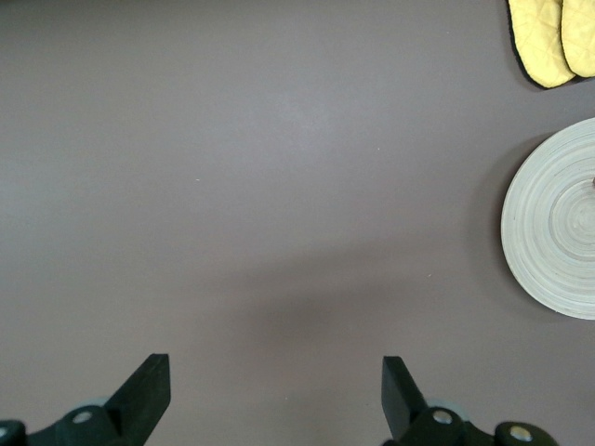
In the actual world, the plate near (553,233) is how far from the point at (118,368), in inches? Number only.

28.5

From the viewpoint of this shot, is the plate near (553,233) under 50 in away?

Yes

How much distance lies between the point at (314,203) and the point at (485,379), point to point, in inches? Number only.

15.9

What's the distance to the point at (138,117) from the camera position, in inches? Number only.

21.5

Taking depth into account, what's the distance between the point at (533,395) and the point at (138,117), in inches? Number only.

30.4

